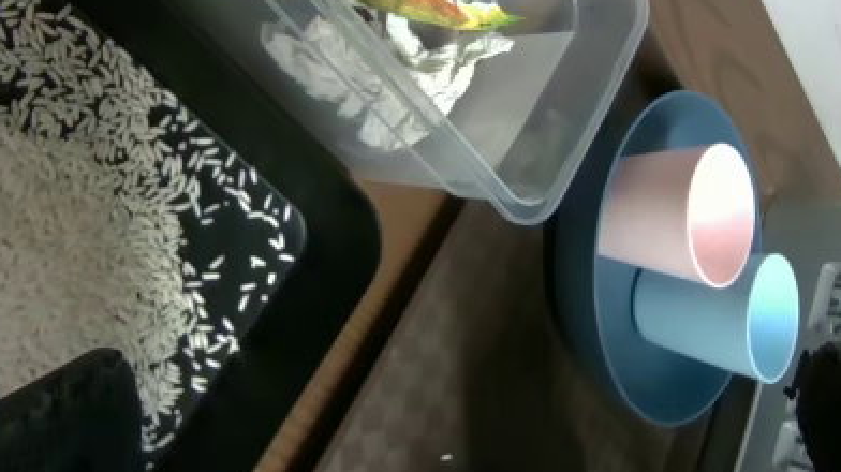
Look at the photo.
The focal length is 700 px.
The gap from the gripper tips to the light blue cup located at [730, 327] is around 0.347 m.
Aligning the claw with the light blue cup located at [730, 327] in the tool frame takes 0.153 m to the right and 0.200 m down.
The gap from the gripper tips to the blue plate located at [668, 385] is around 0.395 m.
